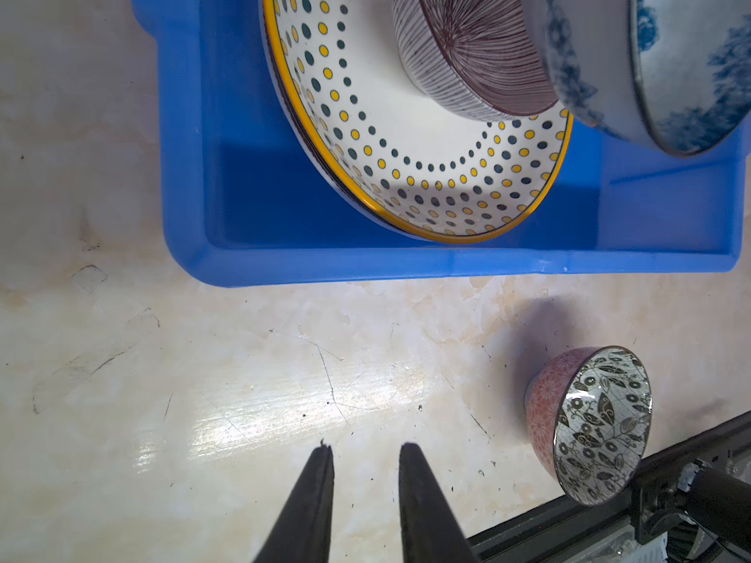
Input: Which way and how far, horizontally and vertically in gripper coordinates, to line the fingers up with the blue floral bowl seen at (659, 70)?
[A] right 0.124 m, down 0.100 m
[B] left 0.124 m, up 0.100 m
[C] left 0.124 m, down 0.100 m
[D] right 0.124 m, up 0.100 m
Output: D
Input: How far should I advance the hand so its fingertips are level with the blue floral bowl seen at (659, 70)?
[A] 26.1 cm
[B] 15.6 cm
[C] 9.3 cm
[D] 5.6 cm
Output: C
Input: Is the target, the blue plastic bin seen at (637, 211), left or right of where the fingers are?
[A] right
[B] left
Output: A
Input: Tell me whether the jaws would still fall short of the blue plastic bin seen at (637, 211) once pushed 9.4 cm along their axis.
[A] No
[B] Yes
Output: B
